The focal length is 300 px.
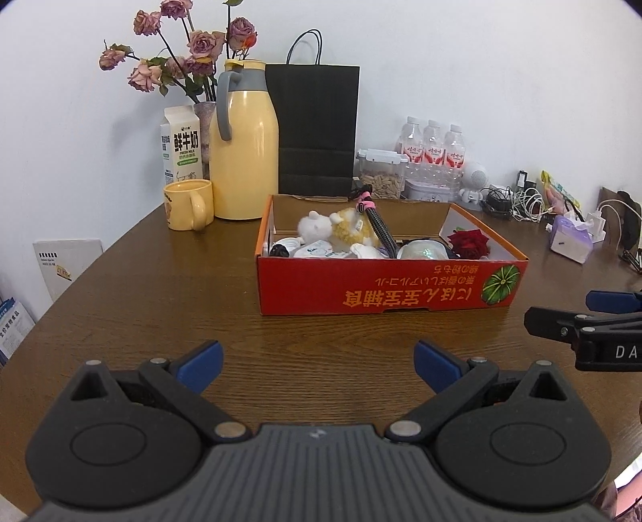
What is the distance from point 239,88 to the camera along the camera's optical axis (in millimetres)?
464

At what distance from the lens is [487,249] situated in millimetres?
394

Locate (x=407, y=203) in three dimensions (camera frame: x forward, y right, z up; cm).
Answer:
(50.1, 15.5, 11.4)

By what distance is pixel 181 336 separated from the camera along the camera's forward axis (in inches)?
10.96

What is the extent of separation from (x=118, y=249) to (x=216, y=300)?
26.2cm

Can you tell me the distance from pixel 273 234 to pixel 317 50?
0.513 metres

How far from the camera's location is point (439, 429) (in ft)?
0.199

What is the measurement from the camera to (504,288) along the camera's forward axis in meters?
0.328

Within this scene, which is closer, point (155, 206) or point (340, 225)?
point (340, 225)

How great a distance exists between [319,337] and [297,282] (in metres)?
0.058

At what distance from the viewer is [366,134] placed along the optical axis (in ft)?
2.404

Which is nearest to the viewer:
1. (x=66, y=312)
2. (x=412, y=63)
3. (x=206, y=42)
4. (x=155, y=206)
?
(x=66, y=312)

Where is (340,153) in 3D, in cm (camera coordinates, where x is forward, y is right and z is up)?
(64.7, 4.8, 26.1)

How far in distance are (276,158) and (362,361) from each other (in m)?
0.442

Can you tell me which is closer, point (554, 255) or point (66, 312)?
point (66, 312)

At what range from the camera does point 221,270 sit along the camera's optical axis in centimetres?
39.8

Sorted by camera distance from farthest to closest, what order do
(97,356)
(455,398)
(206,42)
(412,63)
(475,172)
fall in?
(475,172) > (412,63) > (206,42) > (97,356) > (455,398)

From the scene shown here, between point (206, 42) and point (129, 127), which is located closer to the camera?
point (206, 42)

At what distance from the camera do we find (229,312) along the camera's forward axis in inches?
12.58

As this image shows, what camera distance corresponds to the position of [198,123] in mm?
569

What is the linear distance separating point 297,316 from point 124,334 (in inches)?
7.66

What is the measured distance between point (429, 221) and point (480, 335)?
27.7 cm

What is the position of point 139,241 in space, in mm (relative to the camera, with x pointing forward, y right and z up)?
(472, -325, 49)
